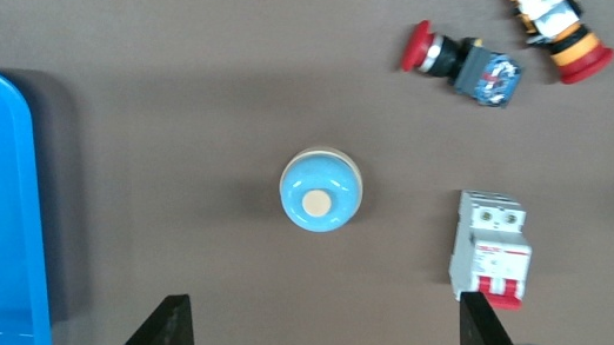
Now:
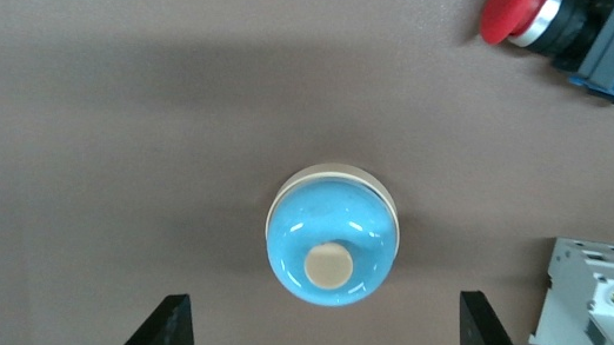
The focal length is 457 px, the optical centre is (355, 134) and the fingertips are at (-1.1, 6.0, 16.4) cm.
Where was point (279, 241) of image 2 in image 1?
[288, 191]
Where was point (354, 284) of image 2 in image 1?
[333, 215]
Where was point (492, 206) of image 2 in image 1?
[419, 170]
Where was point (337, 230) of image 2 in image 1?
[322, 183]
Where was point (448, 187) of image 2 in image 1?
[391, 159]
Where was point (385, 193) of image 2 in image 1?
[352, 164]
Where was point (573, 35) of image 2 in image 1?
[450, 65]
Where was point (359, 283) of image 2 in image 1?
[336, 215]
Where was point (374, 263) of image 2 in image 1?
[346, 203]
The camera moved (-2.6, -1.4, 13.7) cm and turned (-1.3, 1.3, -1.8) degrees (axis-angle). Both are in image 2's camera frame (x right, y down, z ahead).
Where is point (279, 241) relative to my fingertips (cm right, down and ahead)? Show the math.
In image 1: (288, 191)
Lens distortion: small
With the camera's turn undone = (288, 191) rotated by (1.3, -1.3, 1.8) degrees = (276, 178)
Parallax in y = 178 − 241 = -63 px
Pixels from centre = 178 − 134 = 44 px
Depth = (focal length × move down − pixels from centre × move ahead) / parallax = (457 × (-1.4) − 44 × 13.7) / (-63) = (-639.8 − 602.8) / (-63) = -1242.6 / (-63) = 19.7 cm
Right of the camera = (x − centre x) × depth / focal length = (279 − 355) × 19.7 / 457 = -3.3 cm
Down from the camera = (y − centre y) × depth / focal length = (241 − 134) × 19.7 / 457 = 4.6 cm
From the fingertips = (right, down, depth) − fingertips = (-3.3, 4.6, 19.7) − (-1.1, 6.0, 16.4) = (-2.2, -1.4, 3.3) cm
Would closing now pinch that exact spot? no
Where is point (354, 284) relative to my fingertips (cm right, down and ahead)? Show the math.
In image 1: (333, 215)
Lens distortion: small
With the camera's turn undone = (333, 215) rotated by (1.3, -1.3, 1.8) degrees = (320, 204)
Parallax in y = 204 − 284 = -80 px
Pixels from centre = 204 − 134 = 70 px
Depth = (focal length × move down − pixels from centre × move ahead) / parallax = (457 × (-1.4) − 70 × 13.7) / (-80) = (-639.8 − 959) / (-80) = -1598.8 / (-80) = 20.0 cm
Right of the camera = (x − centre x) × depth / focal length = (354 − 355) × 20.0 / 457 = 0.0 cm
Down from the camera = (y − centre y) × depth / focal length = (284 − 134) × 20.0 / 457 = 6.6 cm
From the fingertips = (right, down, depth) − fingertips = (0.0, 6.6, 20.0) − (-1.1, 6.0, 16.4) = (1.1, 0.6, 3.6) cm
Would closing now pinch that exact spot? no
